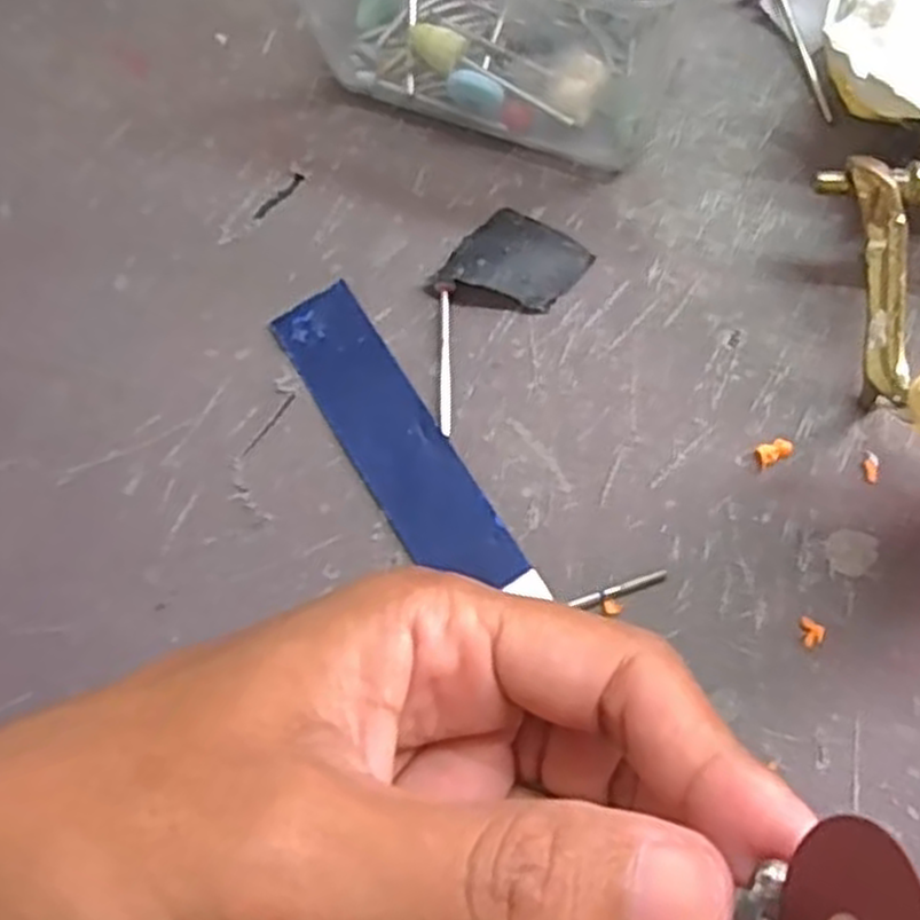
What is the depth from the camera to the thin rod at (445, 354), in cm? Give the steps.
Edge pixels: (444, 287), (444, 436)
True span across the line of sight ≈ 3.5 cm
Span in the image = 436 − 287 = 149 px
Focal length ≈ 900 px
Distance = focal length × true span / span in the image = 900 × 3.5 / 149 = 21.1 cm
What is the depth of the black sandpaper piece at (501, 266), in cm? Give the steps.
Edge pixels: (428, 289), (594, 259)
True span across the line of sight ≈ 4.1 cm
Span in the image = √((594 − 428)² + (289 − 259)²) = 169 px
Distance = focal length × true span / span in the image = 900 × 4.1 / 169 = 21.8 cm
